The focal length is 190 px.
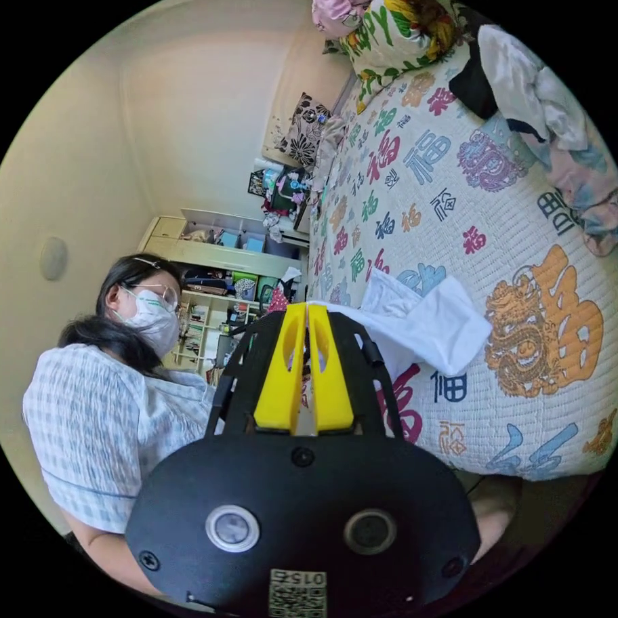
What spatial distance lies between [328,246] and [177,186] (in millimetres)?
2664

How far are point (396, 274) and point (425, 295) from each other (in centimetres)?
10.5

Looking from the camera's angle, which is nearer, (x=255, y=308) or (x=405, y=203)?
(x=405, y=203)

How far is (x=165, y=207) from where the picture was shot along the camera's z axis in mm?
2294

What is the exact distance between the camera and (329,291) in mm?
824

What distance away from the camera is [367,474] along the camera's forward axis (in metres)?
0.039

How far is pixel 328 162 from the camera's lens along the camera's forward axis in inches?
44.51

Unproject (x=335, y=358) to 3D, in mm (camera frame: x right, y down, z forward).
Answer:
(12, 21, 80)

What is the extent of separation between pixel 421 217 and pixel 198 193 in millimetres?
2950

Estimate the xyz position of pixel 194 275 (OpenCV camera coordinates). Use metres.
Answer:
(-1.742, -0.515, 2.578)

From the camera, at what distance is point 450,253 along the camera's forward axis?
0.273 meters

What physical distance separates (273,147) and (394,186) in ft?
5.960

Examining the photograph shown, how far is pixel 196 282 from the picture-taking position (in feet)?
8.189

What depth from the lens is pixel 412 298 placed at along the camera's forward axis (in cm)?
35.1

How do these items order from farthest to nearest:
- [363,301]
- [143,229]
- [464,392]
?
[143,229] > [363,301] > [464,392]

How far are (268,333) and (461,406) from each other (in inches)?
11.92

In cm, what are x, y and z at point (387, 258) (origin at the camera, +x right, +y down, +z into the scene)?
(20.0, -12.8, 44.9)

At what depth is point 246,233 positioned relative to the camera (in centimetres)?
294.5

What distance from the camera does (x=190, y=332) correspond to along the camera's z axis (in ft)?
8.568

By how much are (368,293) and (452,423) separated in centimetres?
36.9

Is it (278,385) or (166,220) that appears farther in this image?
(166,220)

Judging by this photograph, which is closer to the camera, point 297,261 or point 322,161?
point 322,161

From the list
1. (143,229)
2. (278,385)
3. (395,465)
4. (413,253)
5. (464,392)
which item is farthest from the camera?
(143,229)
